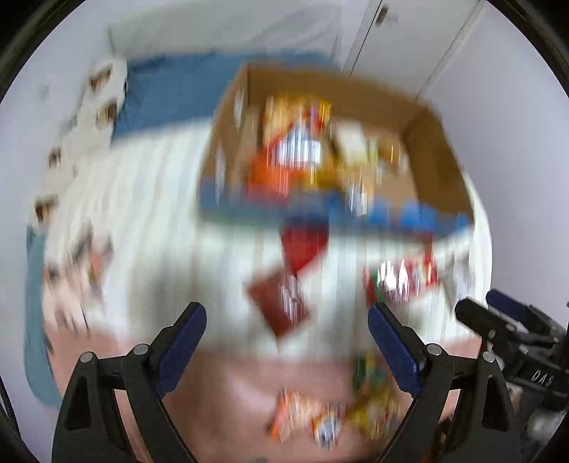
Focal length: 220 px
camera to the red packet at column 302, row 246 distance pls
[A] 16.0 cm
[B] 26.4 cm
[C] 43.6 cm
B
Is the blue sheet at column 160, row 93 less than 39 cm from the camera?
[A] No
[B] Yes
A
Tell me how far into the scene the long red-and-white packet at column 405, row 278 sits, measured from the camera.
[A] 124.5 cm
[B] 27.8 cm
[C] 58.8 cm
B
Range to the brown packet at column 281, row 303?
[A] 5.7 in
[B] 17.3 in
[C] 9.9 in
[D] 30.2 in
C
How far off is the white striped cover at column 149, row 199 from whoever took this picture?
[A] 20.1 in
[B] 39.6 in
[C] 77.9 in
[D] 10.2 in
D
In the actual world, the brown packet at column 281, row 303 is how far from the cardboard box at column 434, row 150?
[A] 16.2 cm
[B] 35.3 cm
B
